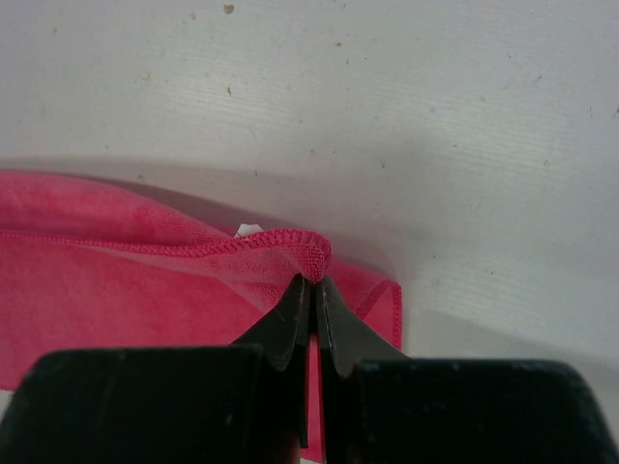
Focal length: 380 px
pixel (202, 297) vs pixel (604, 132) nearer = pixel (604, 132)
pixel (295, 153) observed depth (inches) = 9
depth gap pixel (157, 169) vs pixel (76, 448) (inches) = 9
